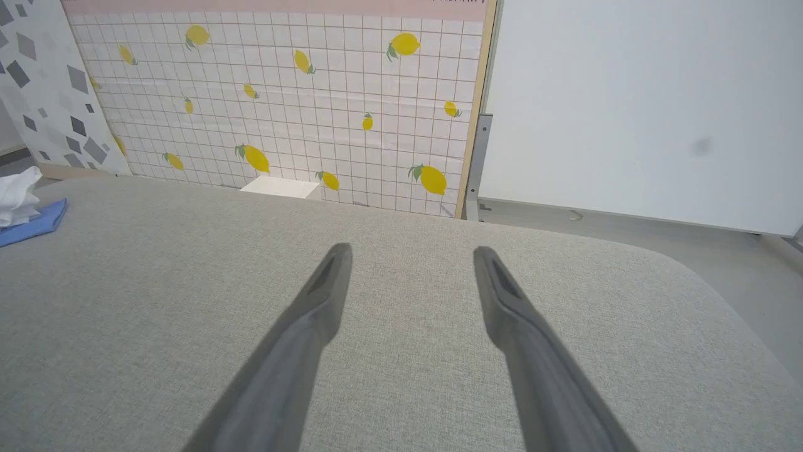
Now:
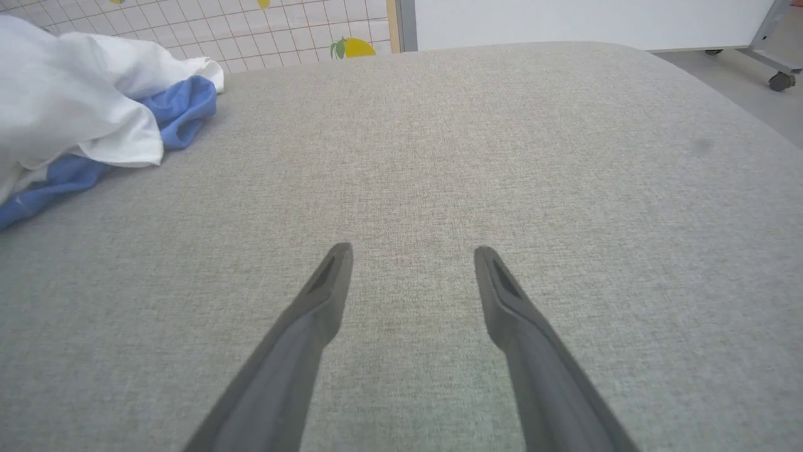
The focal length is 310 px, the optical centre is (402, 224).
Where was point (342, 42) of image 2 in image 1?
[420, 167]
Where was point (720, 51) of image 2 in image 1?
[764, 235]
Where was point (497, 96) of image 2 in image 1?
[568, 315]
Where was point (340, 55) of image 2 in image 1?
[415, 176]
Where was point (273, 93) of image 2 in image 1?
[384, 255]
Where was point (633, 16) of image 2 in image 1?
[683, 193]
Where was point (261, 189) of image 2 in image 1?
[381, 371]
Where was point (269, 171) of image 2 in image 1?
[387, 352]
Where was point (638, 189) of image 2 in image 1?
out of view
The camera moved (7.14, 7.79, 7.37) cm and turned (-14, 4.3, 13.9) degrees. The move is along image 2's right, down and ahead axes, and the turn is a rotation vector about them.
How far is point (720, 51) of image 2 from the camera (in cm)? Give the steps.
Match in image 1: (764, 235)
Lens distortion: too large to triangulate
Depth ≈ 104.5 cm
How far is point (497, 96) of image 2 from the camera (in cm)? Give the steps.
Match in image 1: (568, 315)
Lens distortion: small
With the camera's turn undone = (568, 315) rotated by (14, -4.3, -13.9) degrees = (543, 199)
Disparity in y = 199 - 96 = 103 px
Pixels from centre = 199 - 224 = -25 px
Depth = (focal length × move down - pixels from centre × move ahead) / disparity = (310 × 7.79 - (-25) × 7.37) / 103 = (2414.9 - (-184.25)) / 103 = 2599.15 / 103 = 25.2 cm
